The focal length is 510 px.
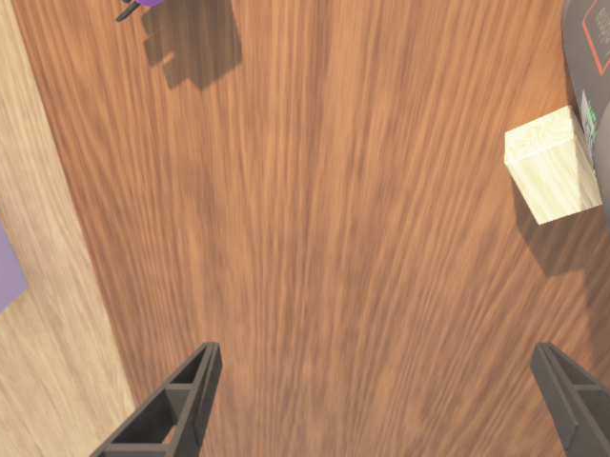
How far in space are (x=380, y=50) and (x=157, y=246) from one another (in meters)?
0.198

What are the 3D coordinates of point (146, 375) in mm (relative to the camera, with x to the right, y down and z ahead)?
(-137, 128, 449)

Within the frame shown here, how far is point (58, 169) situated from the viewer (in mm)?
1594

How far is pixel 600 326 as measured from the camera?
267 mm

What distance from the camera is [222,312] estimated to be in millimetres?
361

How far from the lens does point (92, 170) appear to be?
312 millimetres

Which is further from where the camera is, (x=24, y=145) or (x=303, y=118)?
(x=24, y=145)

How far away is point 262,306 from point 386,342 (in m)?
0.085

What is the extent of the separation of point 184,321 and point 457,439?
21.9 centimetres

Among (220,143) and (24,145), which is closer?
(220,143)

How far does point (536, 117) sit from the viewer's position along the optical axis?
0.211 metres

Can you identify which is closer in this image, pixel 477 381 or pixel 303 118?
pixel 303 118

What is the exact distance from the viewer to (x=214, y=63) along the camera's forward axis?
0.795ft

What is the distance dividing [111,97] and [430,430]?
31.0cm

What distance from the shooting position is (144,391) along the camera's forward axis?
469 millimetres

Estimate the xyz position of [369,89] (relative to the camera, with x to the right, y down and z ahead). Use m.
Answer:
(0.029, -0.062, 0.226)

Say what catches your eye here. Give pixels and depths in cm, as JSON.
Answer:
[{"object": "block", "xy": [552, 166], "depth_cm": 19.3}]

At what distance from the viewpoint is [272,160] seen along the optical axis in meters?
0.267
